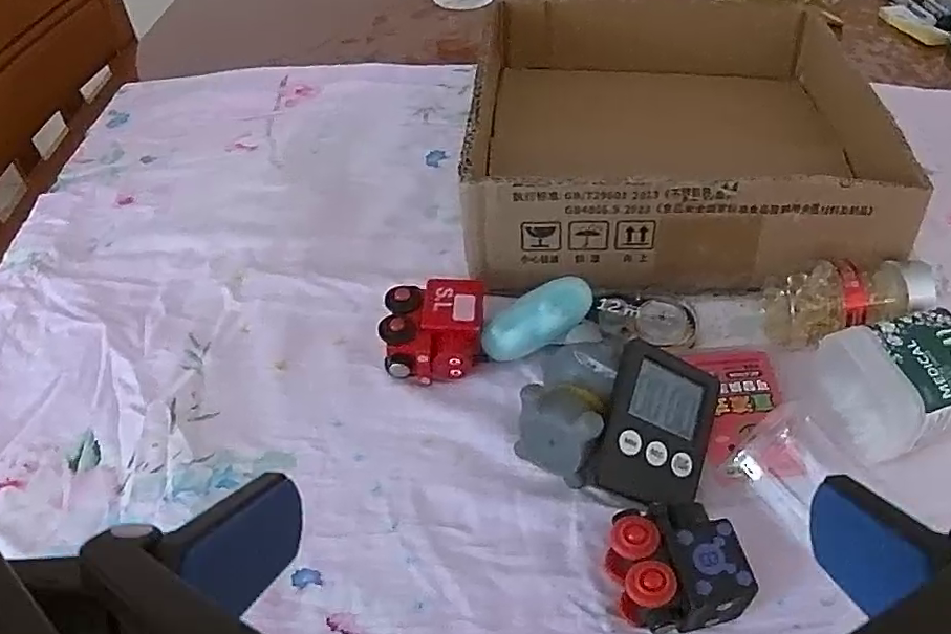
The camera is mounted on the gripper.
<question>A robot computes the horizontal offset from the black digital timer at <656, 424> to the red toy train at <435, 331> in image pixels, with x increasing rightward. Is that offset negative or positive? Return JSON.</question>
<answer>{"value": "negative"}</answer>
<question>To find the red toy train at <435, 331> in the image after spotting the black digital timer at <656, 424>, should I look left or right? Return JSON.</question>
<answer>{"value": "left"}</answer>
